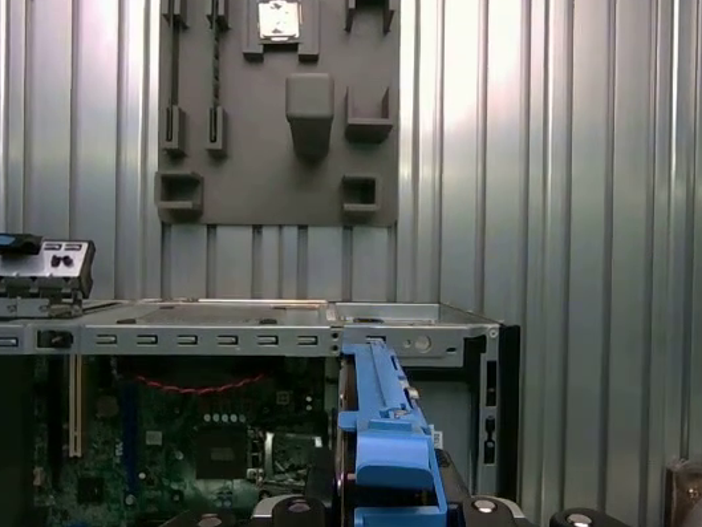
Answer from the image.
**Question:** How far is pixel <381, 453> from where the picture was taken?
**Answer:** 11.7cm

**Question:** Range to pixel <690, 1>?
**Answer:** 48.7cm

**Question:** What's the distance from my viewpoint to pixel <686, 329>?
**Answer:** 48.6cm

